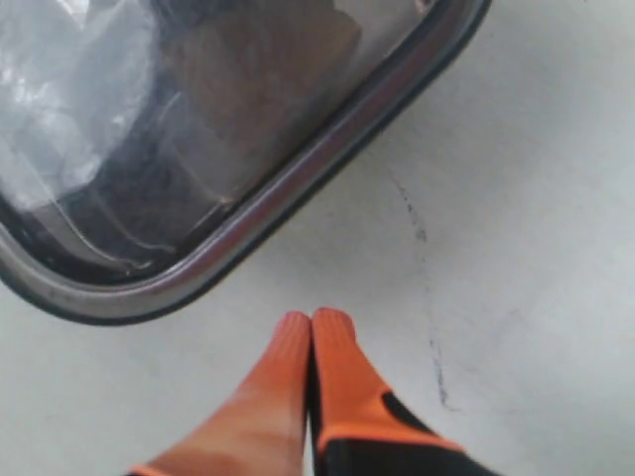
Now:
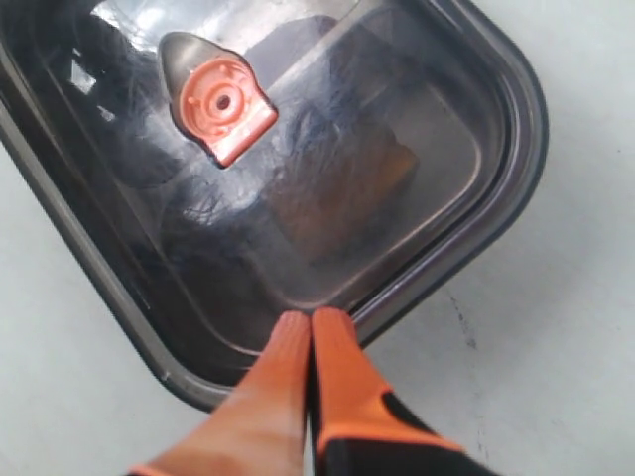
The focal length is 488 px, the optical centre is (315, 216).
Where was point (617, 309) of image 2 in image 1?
[579, 184]
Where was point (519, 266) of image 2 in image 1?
[472, 144]
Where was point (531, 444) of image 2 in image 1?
[485, 337]
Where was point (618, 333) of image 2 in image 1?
[580, 210]
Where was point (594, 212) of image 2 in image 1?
[556, 75]
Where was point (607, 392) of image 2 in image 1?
[567, 275]
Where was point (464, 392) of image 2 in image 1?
[414, 287]
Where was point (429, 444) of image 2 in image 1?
on the gripper
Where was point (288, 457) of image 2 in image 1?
on the gripper
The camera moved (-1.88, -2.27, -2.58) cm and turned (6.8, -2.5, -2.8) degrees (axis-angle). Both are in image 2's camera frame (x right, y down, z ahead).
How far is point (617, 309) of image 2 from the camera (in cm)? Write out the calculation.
In image 1: (579, 184)
Lens distortion: small
Corrected for the turn = (579, 184) rotated by (-6.8, 2.5, 2.8) degrees = (607, 256)
Parallax in y = 256 - 309 = -53 px
Pixels from centre = 256 - 216 = 40 px
Depth = (focal length * move down - pixels from centre * move ahead) / parallax = (488 * (-2.27) - 40 * (-2.58)) / (-53) = (-1107.76 - (-103.2)) / (-53) = -1004.56 / (-53) = 19.0 cm
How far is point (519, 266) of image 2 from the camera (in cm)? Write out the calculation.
In image 1: (472, 144)
Lens distortion: small
Corrected for the turn = (472, 144) rotated by (-6.8, 2.5, 2.8) degrees = (496, 210)
Parallax in y = 210 - 266 = -56 px
Pixels from centre = 210 - 216 = -6 px
Depth = (focal length * move down - pixels from centre * move ahead) / parallax = (488 * (-2.27) - (-6) * (-2.58)) / (-56) = (-1107.76 - 15.48) / (-56) = -1123.24 / (-56) = 20.1 cm
